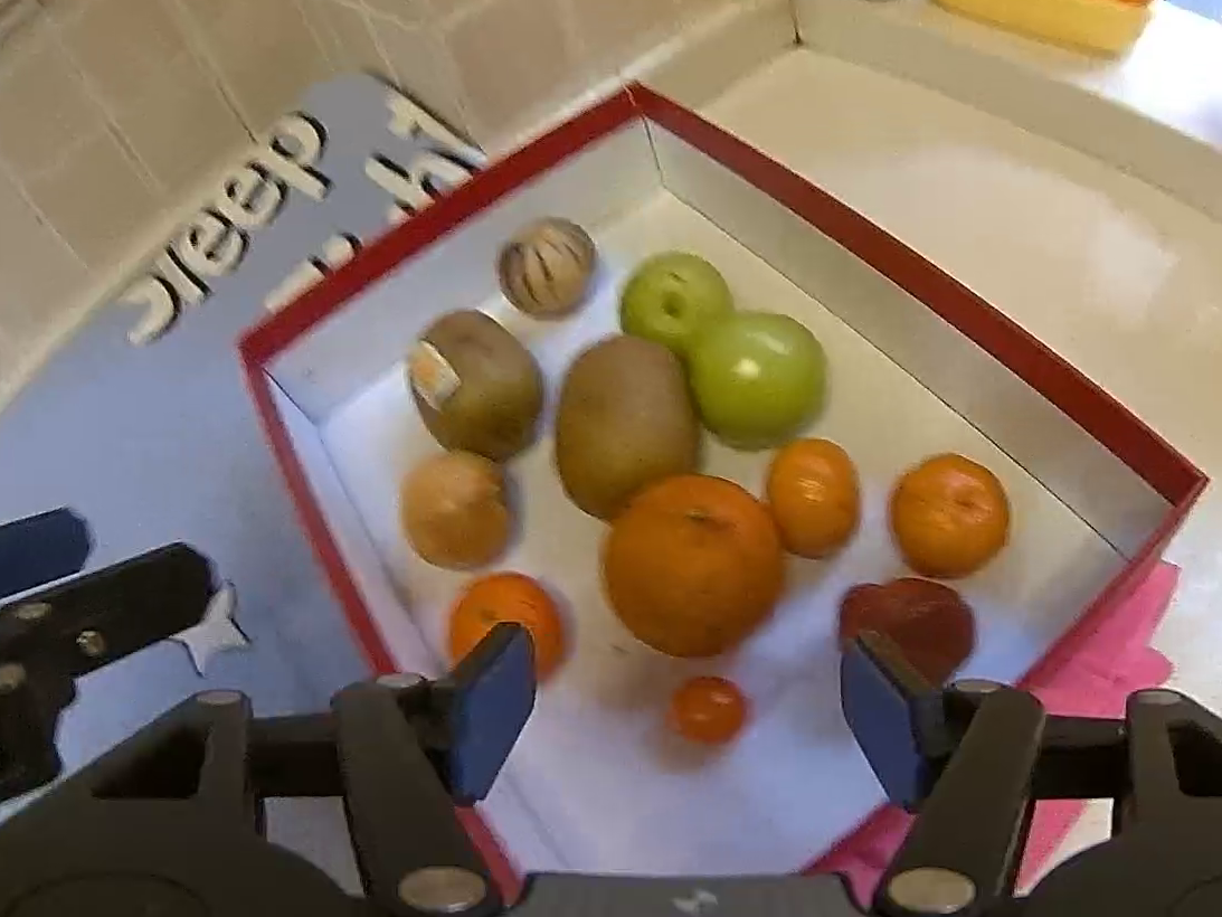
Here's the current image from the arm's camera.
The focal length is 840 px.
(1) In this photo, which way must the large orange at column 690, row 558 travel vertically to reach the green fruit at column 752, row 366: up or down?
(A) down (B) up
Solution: B
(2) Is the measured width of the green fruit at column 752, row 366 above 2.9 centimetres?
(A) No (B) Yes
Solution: B
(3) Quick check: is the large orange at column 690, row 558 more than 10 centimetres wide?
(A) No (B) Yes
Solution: A
